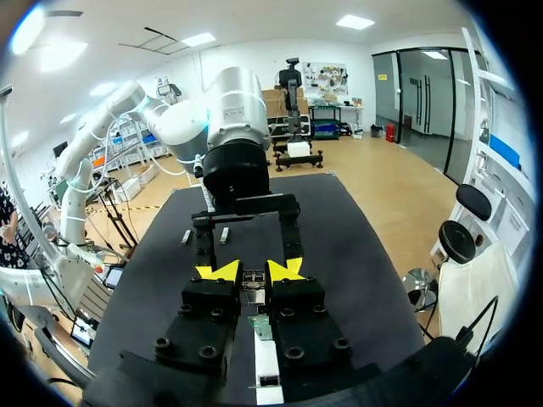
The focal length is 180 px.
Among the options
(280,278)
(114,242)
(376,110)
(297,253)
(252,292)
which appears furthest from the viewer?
(376,110)

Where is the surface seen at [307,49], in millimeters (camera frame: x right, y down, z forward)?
(982, -3097, 2680)

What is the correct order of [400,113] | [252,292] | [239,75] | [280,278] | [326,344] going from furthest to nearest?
[400,113] → [239,75] → [252,292] → [280,278] → [326,344]

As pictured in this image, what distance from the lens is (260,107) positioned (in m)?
0.25

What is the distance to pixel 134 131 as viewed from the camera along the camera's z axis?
3.61 metres

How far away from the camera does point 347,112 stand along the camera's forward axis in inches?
134.05

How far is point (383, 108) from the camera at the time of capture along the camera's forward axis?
3107 mm

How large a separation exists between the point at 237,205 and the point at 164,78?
425.6 centimetres

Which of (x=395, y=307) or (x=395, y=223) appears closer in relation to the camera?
(x=395, y=307)

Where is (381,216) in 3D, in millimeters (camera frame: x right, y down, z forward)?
(1152, 179, 1422)

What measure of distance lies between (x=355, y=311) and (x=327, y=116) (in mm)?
4008

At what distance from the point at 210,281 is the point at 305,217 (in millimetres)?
415

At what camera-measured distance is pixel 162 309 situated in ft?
0.91

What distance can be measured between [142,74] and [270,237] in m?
4.59

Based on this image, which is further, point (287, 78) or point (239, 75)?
point (287, 78)

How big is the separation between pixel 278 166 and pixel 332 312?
2338mm

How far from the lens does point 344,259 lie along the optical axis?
1.120ft

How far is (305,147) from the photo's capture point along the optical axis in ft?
7.59

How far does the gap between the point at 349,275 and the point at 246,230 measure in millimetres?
281

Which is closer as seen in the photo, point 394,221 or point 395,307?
point 395,307

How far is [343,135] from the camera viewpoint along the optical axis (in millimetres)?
3544

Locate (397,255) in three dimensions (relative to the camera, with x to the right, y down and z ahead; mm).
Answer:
(1066, 451, 1039)

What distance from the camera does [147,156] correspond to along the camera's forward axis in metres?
3.82
